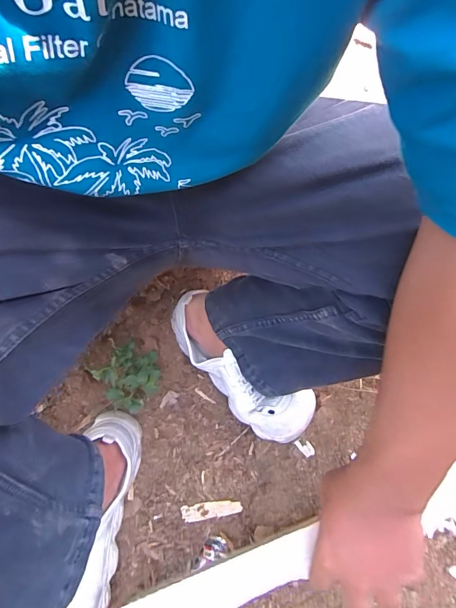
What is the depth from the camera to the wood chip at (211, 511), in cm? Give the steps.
Edges: (181, 516), (242, 505)
True span across the view: about 8.7 cm
Span in pixels = sqrt((242 - 181)^2 + (516 - 505)^2) = 62 px
Focal length: about 360 px
Depth = focal length * true span / span in pixels = 360 * 8.7 / 62 = 50.5 cm
